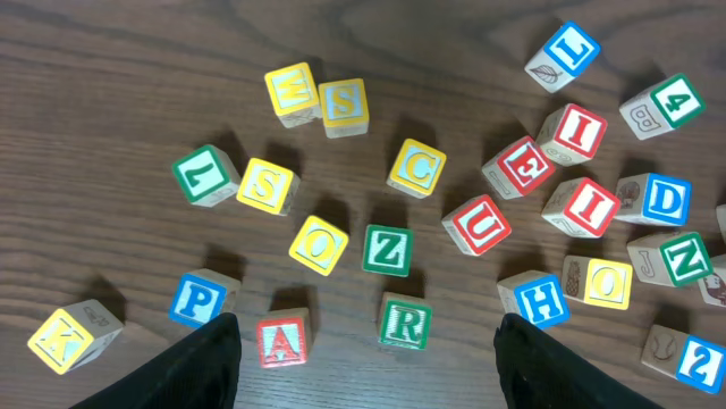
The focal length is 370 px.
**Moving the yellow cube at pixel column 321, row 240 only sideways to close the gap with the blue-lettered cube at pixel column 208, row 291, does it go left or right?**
left

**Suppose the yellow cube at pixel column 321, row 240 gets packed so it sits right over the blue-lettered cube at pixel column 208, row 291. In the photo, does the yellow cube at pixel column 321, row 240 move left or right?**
left

